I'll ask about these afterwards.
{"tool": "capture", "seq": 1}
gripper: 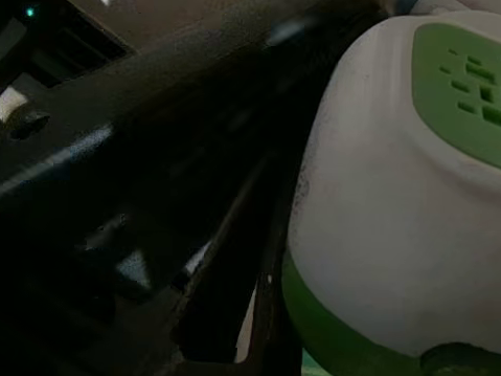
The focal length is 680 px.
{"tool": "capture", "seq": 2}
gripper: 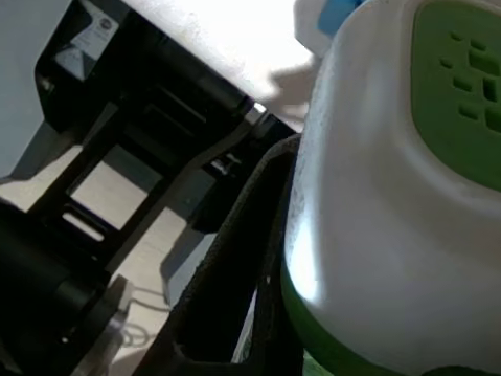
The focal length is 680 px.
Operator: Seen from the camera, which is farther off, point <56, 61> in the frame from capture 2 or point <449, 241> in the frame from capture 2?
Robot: point <56, 61> in the frame from capture 2
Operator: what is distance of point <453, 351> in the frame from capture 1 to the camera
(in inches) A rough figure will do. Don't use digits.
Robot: three inches
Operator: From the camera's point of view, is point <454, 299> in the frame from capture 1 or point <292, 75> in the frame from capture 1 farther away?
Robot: point <292, 75> in the frame from capture 1
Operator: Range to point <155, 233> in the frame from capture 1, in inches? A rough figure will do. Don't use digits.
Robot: five inches
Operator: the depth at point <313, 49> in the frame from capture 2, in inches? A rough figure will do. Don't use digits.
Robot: ten inches
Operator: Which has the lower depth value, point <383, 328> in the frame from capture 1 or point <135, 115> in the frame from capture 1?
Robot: point <383, 328> in the frame from capture 1
